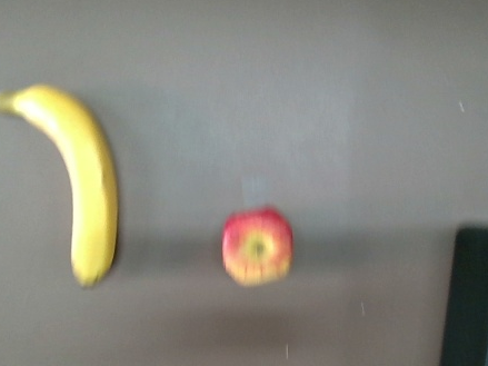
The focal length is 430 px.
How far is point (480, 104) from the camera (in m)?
0.42
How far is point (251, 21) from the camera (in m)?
0.40
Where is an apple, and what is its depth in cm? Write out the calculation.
Location: (257, 236)
Edge pixels: (222, 246), (291, 246)
Span in the image = 291 − 222 = 69 px
True span ≈ 5.9 cm
Distance = focal length × true span / span in the image = 430 × 5.9 / 69 = 36.8 cm
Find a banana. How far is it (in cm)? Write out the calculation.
Location: (52, 110)
Edge pixels: (31, 87), (114, 254)
Span in the image = √((114 − 31)² + (254 − 87)²) = 186 px
True span ≈ 16.5 cm
Distance = focal length × true span / span in the image = 430 × 16.5 / 186 = 38.1 cm
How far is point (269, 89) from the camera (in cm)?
41.0
